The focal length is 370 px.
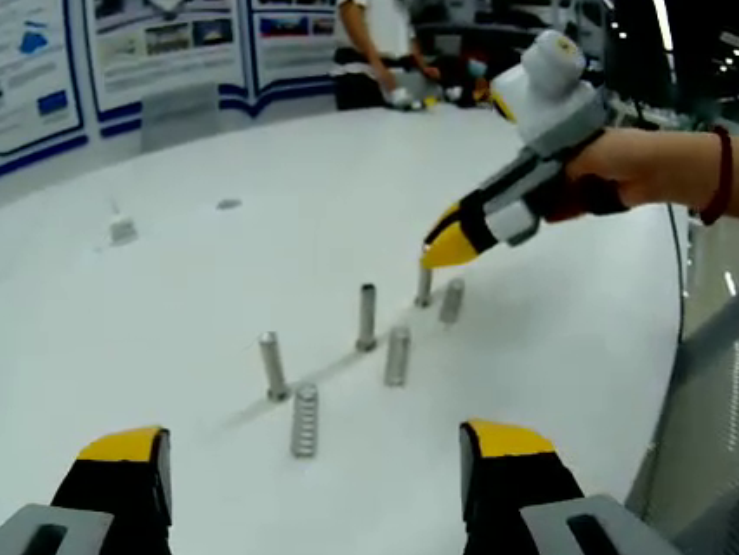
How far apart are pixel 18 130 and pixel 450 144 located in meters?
2.121

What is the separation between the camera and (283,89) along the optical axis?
7.322ft

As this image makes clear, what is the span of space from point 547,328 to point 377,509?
22.3cm

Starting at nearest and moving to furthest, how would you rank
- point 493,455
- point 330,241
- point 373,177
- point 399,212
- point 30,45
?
1. point 493,455
2. point 330,241
3. point 399,212
4. point 373,177
5. point 30,45

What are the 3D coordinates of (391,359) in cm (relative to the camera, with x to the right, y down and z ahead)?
(1.8, 6.3, 27.6)

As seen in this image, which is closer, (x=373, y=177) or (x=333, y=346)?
(x=333, y=346)

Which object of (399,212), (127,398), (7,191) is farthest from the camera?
(7,191)

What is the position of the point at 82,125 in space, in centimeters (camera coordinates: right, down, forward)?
(-155.2, -83.8, 143.8)

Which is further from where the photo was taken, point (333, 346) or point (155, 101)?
point (155, 101)

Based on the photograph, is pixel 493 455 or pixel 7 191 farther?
pixel 7 191

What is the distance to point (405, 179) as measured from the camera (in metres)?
0.635

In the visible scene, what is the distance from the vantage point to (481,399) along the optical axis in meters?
0.252

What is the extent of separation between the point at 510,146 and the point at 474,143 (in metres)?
0.107

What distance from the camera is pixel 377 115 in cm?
122.2

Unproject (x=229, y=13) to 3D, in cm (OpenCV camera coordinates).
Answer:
(-79.1, -163.0, 170.8)

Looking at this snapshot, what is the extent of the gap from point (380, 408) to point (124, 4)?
2.276m

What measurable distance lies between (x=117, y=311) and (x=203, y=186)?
36.3 centimetres

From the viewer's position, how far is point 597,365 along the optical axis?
27.4 cm

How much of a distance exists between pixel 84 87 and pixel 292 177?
69.14 inches

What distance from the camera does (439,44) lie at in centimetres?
262.4

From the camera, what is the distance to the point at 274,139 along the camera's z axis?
0.907 m

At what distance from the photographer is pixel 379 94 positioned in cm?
146.9

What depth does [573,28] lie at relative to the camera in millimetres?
2406
